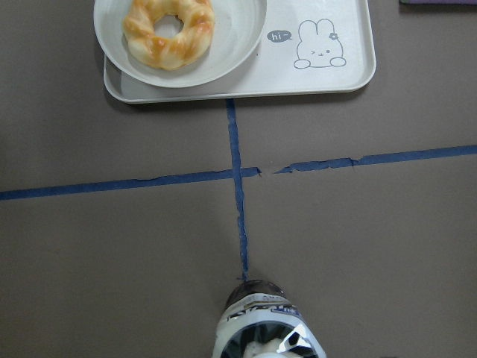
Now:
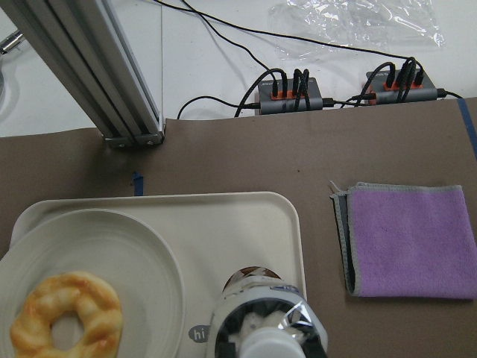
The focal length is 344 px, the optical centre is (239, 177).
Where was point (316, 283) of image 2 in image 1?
[374, 0]
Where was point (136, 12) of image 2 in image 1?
out of view
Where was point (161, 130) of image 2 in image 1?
out of view
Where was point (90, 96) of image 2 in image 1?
out of view
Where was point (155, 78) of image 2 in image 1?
out of view
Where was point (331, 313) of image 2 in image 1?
[387, 21]
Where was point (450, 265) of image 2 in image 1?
out of view
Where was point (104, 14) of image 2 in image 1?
out of view
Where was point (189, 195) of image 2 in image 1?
out of view
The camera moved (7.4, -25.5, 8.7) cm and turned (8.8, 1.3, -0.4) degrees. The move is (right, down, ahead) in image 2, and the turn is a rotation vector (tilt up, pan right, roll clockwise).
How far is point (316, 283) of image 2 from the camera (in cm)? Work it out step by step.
In image 1: (374, 0)
Lens distortion: small
Without the rotation = (374, 0) rotated by (-8.8, -1.3, 0.4) degrees = (358, 64)
Parallax in y = 64 - 283 = -219 px
Pixels from centre = 64 - 177 = -113 px
Depth = (focal length · move down - pixels from centre · move ahead) / parallax = (344 · (-25.5) - (-113) · 8.7) / (-219) = (-8772 - (-983.1)) / (-219) = -7788.9 / (-219) = 35.6 cm
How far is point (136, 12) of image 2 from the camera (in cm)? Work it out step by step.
In image 1: out of view, so can't triangulate
Estimated depth ≈ 63.0 cm
